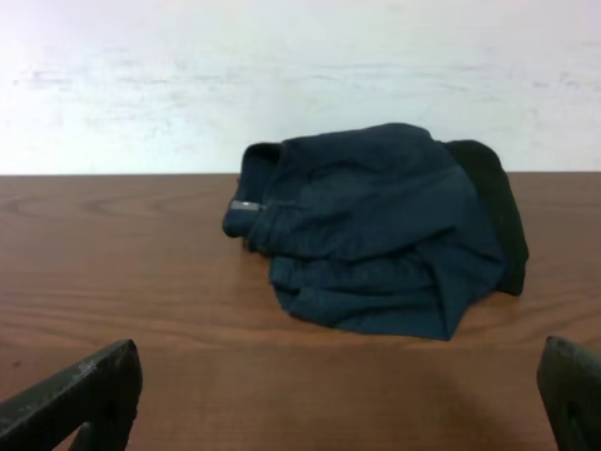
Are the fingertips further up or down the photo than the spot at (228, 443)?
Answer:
up
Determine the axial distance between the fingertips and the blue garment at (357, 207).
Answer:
0.30 m
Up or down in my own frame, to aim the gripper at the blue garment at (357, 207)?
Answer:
down
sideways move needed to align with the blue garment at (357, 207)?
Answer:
right by 0.02 m
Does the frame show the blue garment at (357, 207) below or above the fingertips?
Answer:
above
